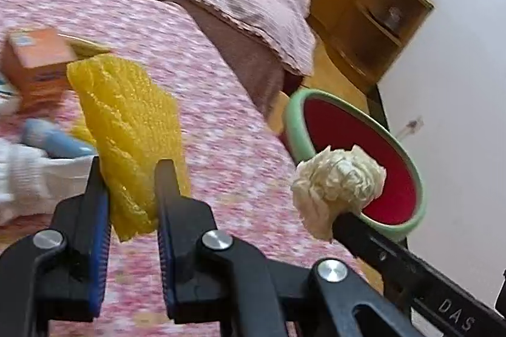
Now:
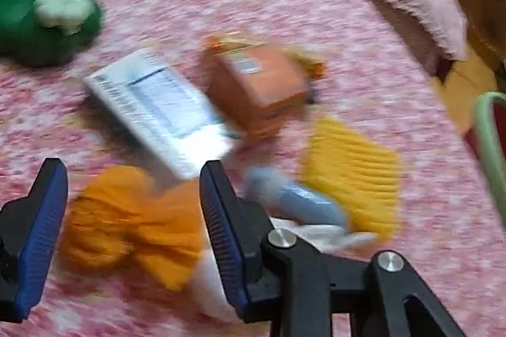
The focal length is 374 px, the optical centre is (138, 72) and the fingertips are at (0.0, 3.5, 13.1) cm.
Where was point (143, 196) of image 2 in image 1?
out of view
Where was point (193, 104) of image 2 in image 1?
out of view
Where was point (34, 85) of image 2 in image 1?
out of view
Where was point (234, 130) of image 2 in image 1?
[12, 91]
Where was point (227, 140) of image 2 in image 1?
[5, 96]
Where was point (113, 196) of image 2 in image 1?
out of view
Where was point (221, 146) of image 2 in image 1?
[0, 100]
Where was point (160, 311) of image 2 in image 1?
out of view
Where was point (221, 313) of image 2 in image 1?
out of view
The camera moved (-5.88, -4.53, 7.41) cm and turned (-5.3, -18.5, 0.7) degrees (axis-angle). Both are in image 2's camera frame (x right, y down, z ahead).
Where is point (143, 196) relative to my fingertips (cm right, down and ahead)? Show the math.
Match in image 1: out of view, so can't triangulate
Depth ≈ 17.3 cm
Right of the camera ≈ 0.3 cm
Down from the camera ≈ 6.0 cm
From the fingertips = (right, down, depth) - fingertips = (0.3, 6.0, 17.3) - (0.0, 3.5, 13.1) = (0.3, 2.5, 4.2) cm
Between the fingers? no
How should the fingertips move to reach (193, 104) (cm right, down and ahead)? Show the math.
Match in image 1: out of view, so can't triangulate
Depth ≈ 21.8 cm
Right of the camera = (x - centre x) · depth / focal length = (193 - 138) · 21.8 / 374 = 3.2 cm
Down from the camera = (y - centre y) · depth / focal length = (104 - 72) · 21.8 / 374 = 1.9 cm
From the fingertips = (right, down, depth) - fingertips = (3.2, 1.9, 21.8) - (0.0, 3.5, 13.1) = (3.2, -1.6, 8.7) cm
Between the fingers? no
